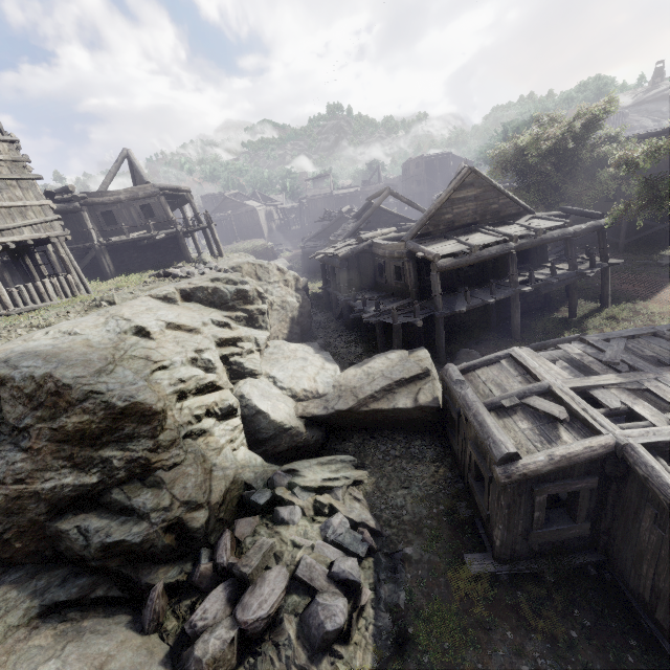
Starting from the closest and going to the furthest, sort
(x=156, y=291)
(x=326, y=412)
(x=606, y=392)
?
1. (x=606, y=392)
2. (x=326, y=412)
3. (x=156, y=291)

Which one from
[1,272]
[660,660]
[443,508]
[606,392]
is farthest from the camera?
[1,272]

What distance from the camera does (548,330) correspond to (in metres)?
18.2

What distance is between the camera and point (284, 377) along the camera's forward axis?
1370 cm

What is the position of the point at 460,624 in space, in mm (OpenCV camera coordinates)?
(2653, 6140, 7105)

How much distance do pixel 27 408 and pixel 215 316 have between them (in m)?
6.66

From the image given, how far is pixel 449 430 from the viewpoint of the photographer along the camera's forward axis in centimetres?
1122

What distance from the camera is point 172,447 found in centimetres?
880

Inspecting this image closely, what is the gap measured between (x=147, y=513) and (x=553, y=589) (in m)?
9.17

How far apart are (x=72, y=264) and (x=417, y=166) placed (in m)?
60.5

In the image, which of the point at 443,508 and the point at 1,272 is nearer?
the point at 443,508

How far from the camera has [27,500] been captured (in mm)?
7230

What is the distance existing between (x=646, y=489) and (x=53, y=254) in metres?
26.8

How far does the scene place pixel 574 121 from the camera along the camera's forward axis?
24.8 meters

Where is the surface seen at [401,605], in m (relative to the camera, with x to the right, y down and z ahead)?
(1.50, 6.10, 7.55)

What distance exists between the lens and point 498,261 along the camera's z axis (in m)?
19.4

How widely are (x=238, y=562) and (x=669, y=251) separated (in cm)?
3637

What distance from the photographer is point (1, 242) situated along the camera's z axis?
514 inches

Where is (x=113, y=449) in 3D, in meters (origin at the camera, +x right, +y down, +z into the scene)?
(-5.36, 2.77, 8.11)

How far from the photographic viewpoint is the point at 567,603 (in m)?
6.98

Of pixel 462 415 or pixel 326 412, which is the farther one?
pixel 326 412

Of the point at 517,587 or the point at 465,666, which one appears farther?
the point at 517,587

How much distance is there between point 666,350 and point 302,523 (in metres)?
11.5
